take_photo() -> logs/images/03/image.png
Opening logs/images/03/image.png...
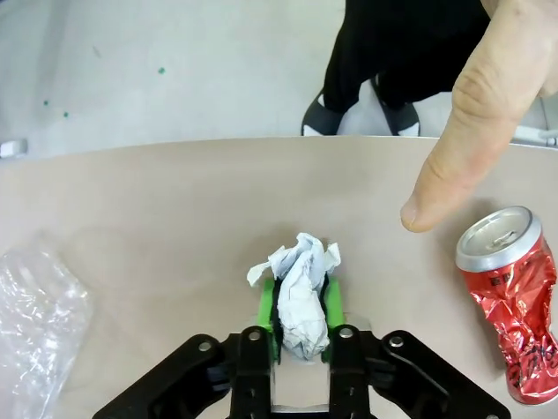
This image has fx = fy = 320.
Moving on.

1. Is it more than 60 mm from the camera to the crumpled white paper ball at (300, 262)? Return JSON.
{"value": true}
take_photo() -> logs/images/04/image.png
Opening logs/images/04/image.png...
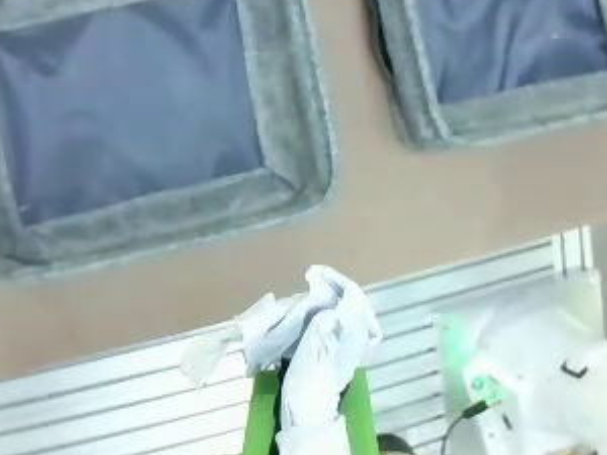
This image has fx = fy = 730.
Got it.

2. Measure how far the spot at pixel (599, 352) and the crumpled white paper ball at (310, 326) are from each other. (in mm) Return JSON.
{"value_mm": 659}
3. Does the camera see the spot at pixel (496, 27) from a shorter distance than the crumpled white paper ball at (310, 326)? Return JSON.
{"value": false}
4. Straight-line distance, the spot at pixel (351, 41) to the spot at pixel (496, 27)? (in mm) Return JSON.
{"value_mm": 145}
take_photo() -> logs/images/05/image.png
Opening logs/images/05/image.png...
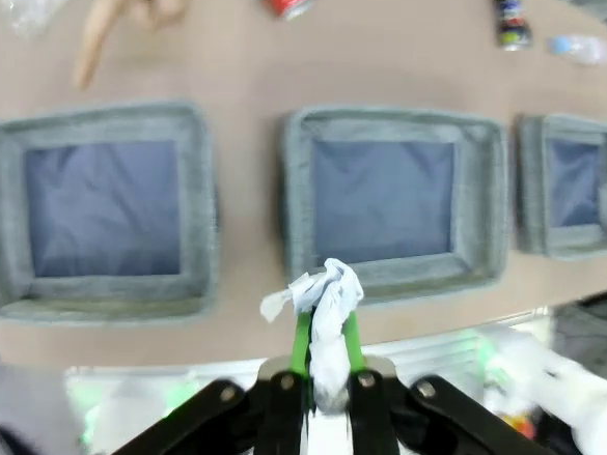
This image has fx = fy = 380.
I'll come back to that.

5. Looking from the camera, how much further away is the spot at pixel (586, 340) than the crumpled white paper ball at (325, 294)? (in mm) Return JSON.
{"value_mm": 1737}
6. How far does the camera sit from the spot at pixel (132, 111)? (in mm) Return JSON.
{"value_mm": 358}
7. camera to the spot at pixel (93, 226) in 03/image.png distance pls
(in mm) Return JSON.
{"value_mm": 160}
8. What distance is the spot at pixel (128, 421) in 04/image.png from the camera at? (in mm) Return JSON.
{"value_mm": 765}
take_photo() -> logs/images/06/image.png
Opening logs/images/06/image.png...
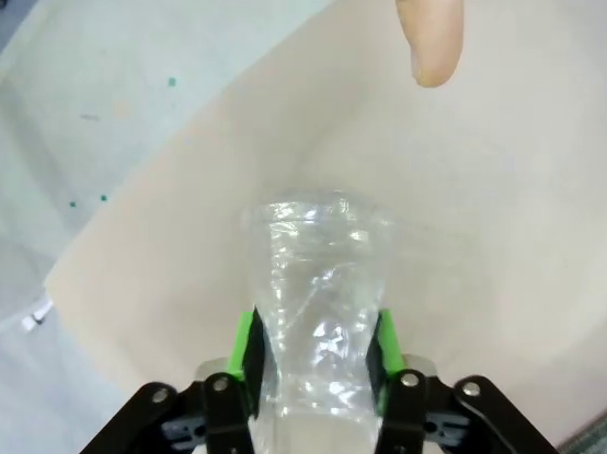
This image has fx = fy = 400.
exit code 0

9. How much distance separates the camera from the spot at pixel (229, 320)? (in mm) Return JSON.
{"value_mm": 195}
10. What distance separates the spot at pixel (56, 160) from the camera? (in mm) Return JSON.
{"value_mm": 1162}
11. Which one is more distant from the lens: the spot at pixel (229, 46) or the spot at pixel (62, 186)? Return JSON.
{"value": "spot at pixel (62, 186)"}
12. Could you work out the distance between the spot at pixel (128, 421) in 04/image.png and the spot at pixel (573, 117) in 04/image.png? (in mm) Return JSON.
{"value_mm": 547}
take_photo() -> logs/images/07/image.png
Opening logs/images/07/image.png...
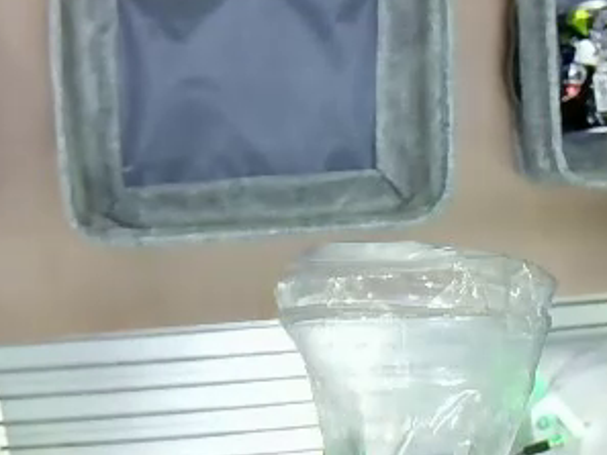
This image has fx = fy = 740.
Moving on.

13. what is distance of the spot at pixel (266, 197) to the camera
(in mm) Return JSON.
{"value_mm": 604}
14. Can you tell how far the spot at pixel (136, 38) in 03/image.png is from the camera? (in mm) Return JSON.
{"value_mm": 993}
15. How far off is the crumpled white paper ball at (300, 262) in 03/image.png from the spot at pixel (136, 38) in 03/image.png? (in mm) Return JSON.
{"value_mm": 1210}
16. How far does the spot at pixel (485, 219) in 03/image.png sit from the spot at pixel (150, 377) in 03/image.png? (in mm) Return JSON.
{"value_mm": 172}
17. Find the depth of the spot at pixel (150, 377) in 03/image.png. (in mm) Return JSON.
{"value_mm": 82}
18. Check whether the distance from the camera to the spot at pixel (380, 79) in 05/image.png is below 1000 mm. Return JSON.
{"value": true}
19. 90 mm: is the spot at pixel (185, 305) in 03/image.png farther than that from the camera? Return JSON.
{"value": true}
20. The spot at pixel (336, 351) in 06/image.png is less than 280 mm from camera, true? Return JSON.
{"value": true}
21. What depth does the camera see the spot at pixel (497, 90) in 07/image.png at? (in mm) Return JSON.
{"value_mm": 624}
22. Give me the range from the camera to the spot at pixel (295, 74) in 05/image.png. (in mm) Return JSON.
{"value_mm": 439}
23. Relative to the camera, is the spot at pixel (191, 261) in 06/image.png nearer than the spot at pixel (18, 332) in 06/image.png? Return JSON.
{"value": true}
